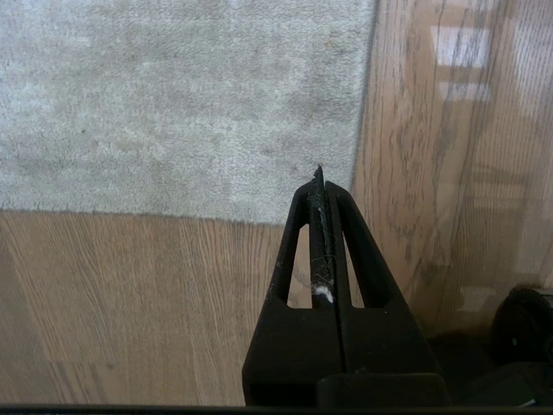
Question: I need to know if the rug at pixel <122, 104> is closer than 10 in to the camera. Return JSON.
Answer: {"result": false}

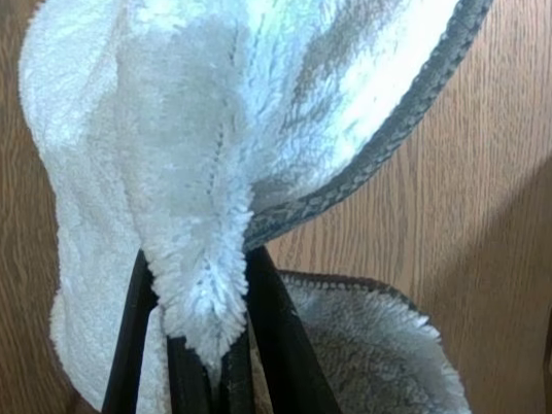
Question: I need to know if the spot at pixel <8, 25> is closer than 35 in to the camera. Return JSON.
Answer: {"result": true}

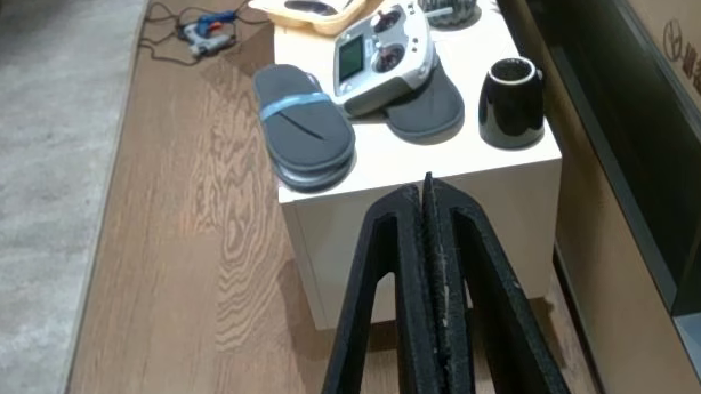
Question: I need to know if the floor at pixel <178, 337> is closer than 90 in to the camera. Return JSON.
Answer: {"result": true}

